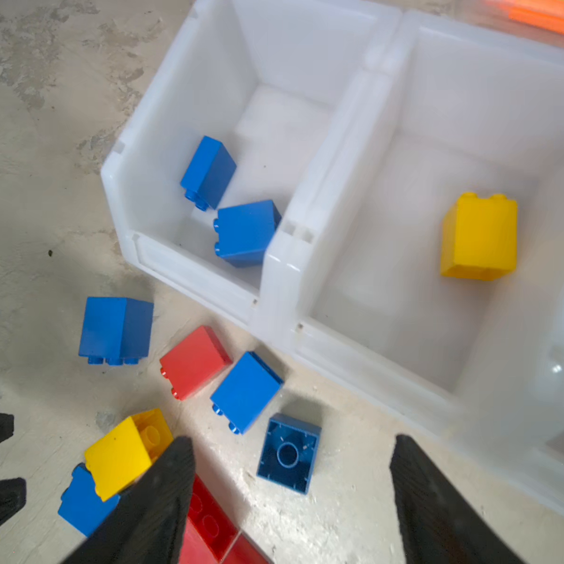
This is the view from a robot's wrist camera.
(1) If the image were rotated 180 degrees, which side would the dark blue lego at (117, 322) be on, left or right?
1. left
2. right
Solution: 2
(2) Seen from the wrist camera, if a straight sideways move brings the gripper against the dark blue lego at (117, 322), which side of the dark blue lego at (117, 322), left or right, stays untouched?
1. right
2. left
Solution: 2
